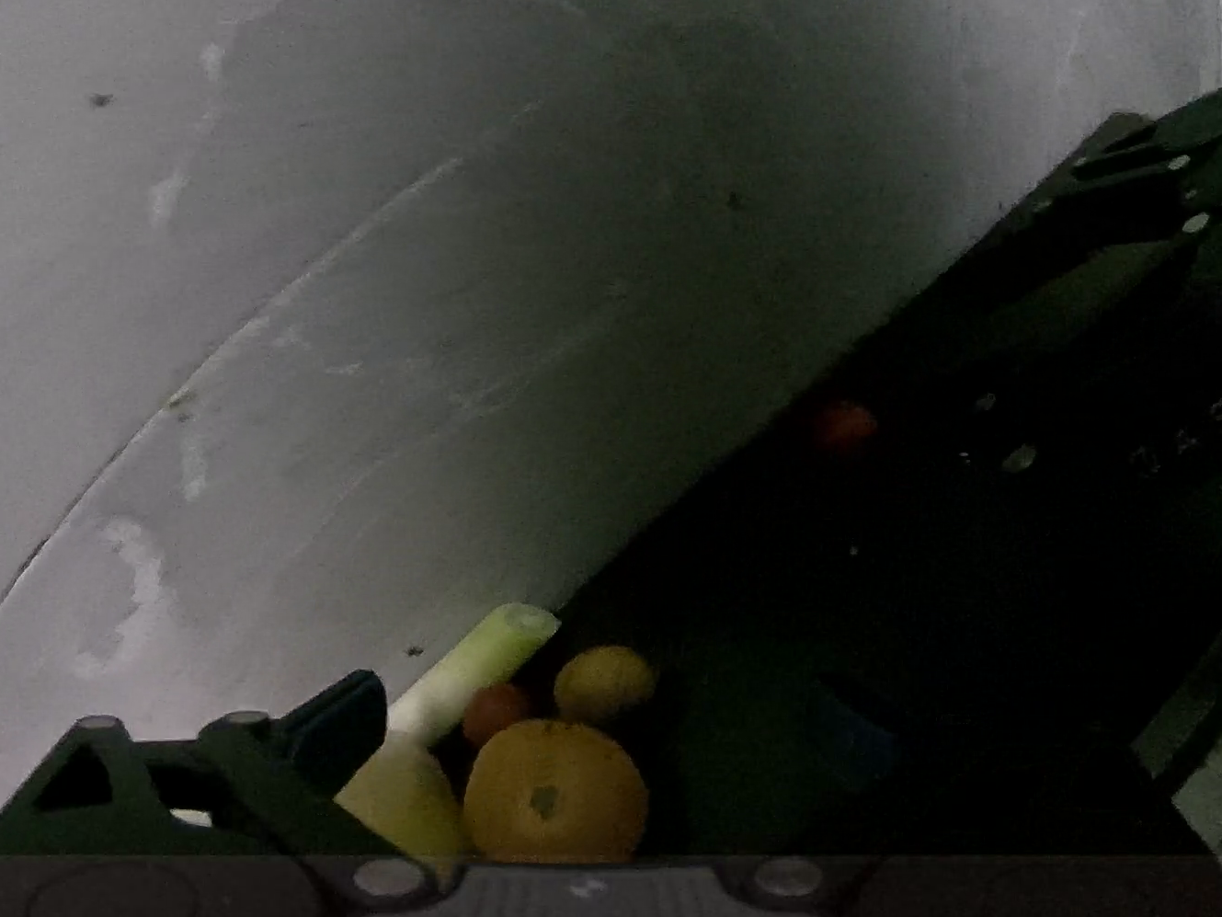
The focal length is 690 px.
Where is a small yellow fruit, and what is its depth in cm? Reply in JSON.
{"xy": [607, 680], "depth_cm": 18.8}
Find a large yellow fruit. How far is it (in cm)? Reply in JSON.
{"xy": [555, 792], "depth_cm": 15.9}
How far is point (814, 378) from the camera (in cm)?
24.6
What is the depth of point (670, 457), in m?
0.23
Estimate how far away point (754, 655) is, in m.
0.19
